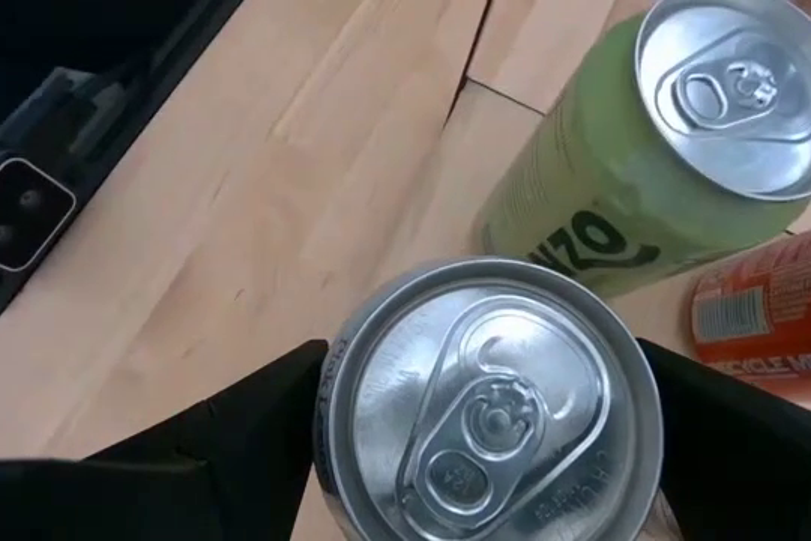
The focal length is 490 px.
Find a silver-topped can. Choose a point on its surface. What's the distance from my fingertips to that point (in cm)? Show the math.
Where the fingertips would meet: pixel (482, 356), depth ~ 10.9 cm
Silver-topped can: pixel (490, 420), depth ~ 8.0 cm
Forward = object depth - fingertip depth = 8.0 - 10.9 = -2.9 cm
Right of the fingertips ~ -0.2 cm
Down from the fingertips ~ 0.6 cm
Distance = sqrt(forward**2 + right**2 + down**2) = sqrt((-2.9)**2 + (-0.2)**2 + 0.6**2) = 3.0 cm
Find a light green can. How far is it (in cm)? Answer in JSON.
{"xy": [694, 137], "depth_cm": 10.0}
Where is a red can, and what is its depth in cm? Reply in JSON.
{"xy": [804, 310], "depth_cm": 16.2}
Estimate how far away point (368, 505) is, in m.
0.077
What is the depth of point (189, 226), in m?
0.237
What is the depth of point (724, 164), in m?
0.101
